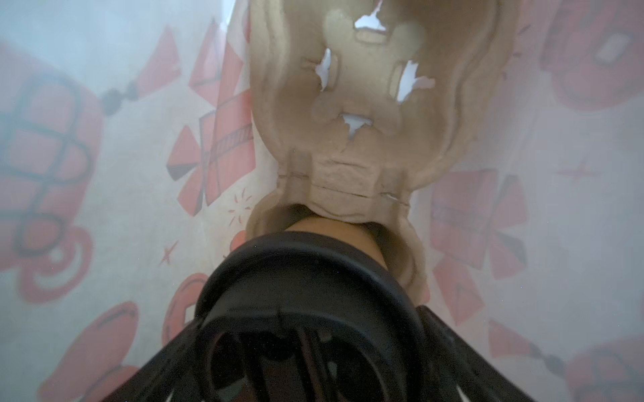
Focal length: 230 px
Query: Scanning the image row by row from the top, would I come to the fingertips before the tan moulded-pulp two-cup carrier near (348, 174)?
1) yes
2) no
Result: 2
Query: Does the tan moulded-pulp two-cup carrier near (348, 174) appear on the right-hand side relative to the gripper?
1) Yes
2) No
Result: 1
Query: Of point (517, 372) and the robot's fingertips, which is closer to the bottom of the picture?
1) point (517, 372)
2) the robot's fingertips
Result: 1
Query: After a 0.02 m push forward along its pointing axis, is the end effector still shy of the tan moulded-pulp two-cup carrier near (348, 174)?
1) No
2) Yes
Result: 2
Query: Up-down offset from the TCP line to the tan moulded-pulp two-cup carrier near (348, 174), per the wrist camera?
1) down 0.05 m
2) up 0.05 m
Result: 2
